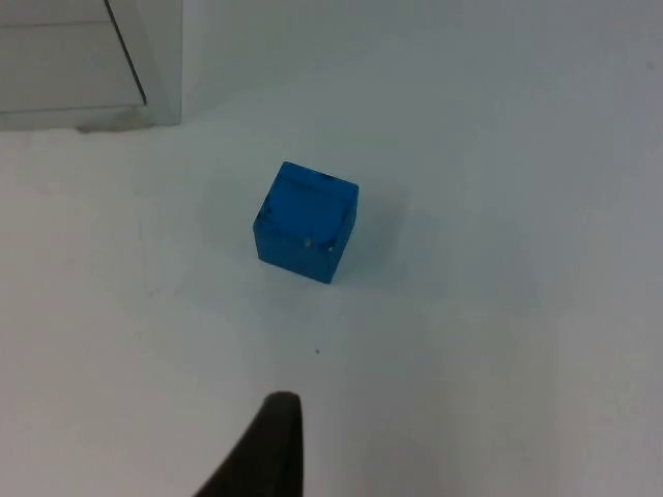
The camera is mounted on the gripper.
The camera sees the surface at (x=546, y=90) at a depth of 479mm.
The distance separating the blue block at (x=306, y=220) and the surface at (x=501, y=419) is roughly 164mm.
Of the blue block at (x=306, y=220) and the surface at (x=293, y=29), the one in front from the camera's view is the blue block at (x=306, y=220).
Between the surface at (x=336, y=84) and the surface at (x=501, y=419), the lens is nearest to the surface at (x=501, y=419).
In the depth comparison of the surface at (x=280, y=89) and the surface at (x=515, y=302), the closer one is the surface at (x=515, y=302).
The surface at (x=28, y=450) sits 361mm from the camera.
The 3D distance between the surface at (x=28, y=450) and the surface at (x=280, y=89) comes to 296mm.
